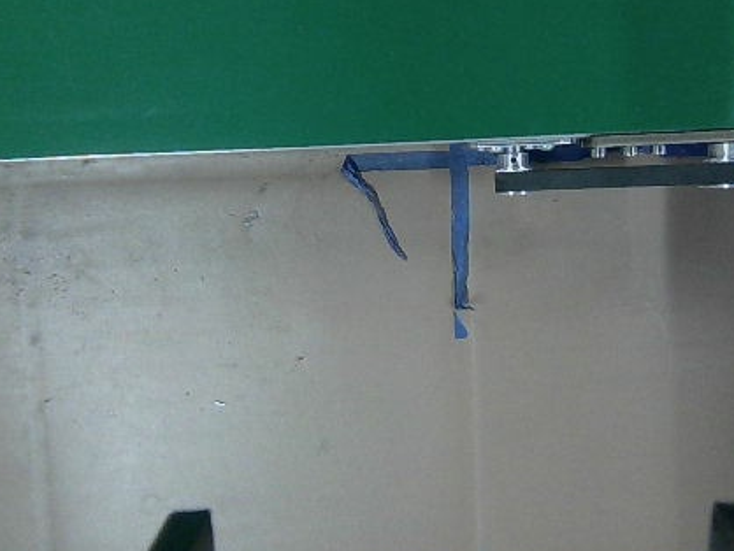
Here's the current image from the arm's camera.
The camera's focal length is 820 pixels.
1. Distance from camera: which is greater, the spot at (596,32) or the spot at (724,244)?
the spot at (724,244)
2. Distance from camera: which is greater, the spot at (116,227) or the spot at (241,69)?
the spot at (116,227)
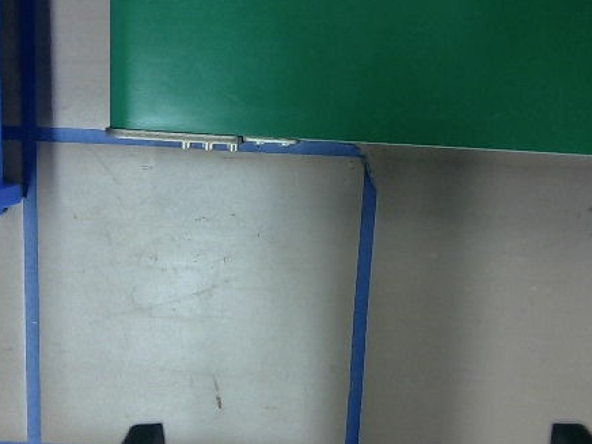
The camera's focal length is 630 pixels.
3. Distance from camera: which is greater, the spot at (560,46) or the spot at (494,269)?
the spot at (494,269)
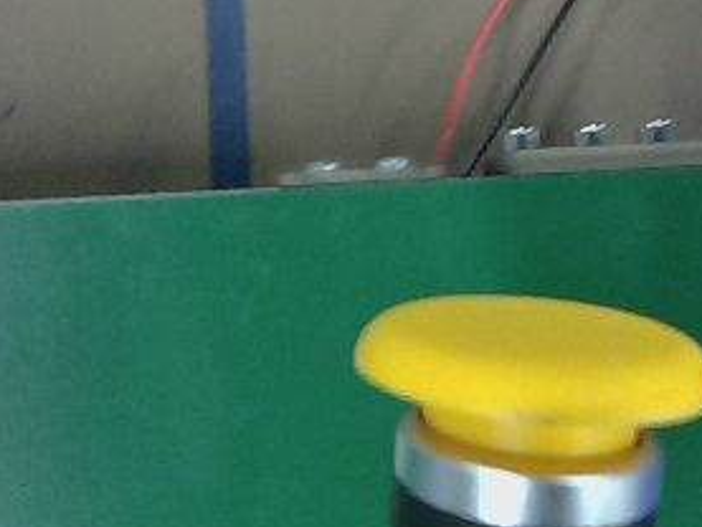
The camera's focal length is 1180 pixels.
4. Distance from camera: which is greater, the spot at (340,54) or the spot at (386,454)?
the spot at (340,54)
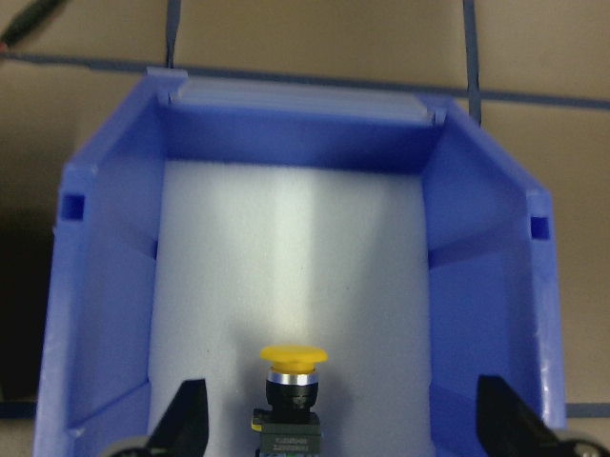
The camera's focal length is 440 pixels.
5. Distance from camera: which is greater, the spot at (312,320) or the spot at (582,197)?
the spot at (582,197)
